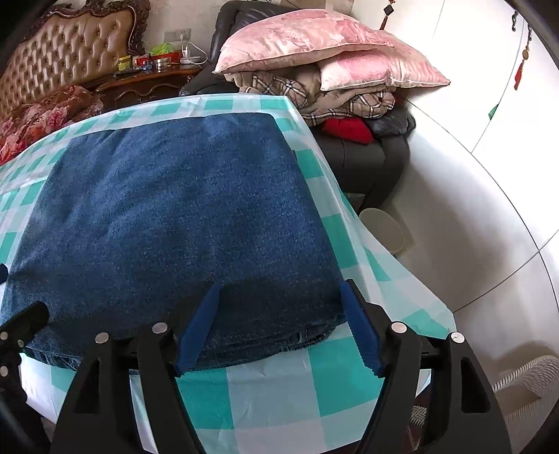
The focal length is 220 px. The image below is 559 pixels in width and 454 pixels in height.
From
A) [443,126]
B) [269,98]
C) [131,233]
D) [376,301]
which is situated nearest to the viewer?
[131,233]

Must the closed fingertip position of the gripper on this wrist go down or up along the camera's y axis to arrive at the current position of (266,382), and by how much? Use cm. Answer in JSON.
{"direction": "down", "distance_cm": 6.1}

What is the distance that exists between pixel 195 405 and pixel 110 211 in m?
0.16

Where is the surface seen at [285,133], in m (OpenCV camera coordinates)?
(0.006, -0.146, 0.296)

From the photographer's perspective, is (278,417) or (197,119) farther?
(197,119)

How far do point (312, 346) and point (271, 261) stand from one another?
0.07m

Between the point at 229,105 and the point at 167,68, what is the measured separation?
84.5cm

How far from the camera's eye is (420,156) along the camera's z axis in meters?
0.71

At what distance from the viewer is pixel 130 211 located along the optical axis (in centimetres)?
14.0

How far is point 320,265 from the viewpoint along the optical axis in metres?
0.12

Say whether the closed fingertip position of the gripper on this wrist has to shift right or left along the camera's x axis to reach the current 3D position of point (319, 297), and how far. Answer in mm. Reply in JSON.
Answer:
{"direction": "right", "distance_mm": 20}

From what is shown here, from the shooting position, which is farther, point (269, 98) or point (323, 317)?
point (269, 98)

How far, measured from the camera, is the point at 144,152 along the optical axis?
171 millimetres

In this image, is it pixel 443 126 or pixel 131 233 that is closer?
pixel 131 233

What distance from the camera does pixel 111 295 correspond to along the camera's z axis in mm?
100

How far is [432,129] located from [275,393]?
0.93m

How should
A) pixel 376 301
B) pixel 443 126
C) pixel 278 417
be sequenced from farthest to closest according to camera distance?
pixel 443 126 → pixel 376 301 → pixel 278 417

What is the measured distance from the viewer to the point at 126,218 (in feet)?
0.45

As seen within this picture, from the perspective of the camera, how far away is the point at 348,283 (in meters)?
0.11

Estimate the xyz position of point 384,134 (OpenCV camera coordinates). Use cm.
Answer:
(39.1, -37.1, 69.2)

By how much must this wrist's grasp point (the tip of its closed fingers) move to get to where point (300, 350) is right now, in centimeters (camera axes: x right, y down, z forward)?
(1.2, 4.4, 0.4)

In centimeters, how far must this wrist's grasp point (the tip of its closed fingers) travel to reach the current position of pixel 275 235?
3.7

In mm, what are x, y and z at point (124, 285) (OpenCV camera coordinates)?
(-98, 33, 106)

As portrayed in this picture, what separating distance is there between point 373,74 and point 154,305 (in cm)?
78.6

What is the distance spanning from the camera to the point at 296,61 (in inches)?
19.85

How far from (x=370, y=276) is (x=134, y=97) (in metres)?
1.20

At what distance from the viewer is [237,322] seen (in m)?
0.10
